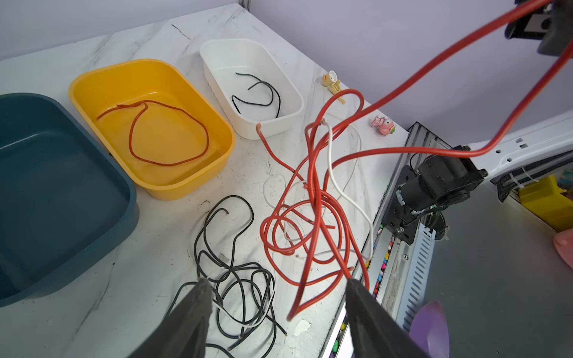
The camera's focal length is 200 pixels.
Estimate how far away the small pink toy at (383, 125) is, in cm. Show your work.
Physical span ~ 6.0 cm
Opposite edges: (374, 119), (393, 131)
Span in pixels = sqrt((393 - 374)**2 + (131 - 119)**2) = 22 px
Depth = focal length * physical span / span in pixels = 200 * 6.0 / 22 = 54.5 cm
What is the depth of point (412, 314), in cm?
35.1
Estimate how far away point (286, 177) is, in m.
0.410
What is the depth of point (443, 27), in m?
0.497
